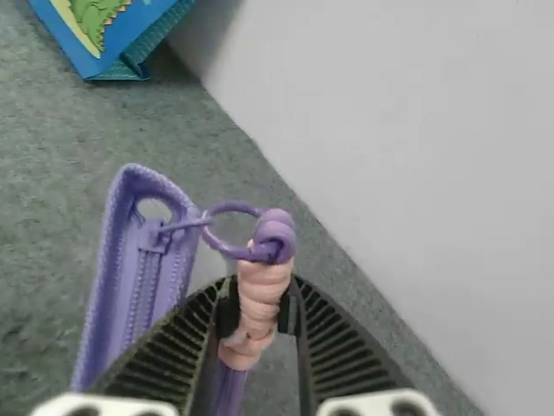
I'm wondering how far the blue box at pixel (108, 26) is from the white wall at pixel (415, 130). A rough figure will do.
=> 342 millimetres
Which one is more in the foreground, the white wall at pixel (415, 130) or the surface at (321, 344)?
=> The surface at (321, 344)
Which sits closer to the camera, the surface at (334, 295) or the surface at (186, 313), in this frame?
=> The surface at (186, 313)
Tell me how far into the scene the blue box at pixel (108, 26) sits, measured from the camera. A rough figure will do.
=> 421 millimetres
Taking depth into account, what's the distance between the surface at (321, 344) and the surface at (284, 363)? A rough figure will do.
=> 286 millimetres
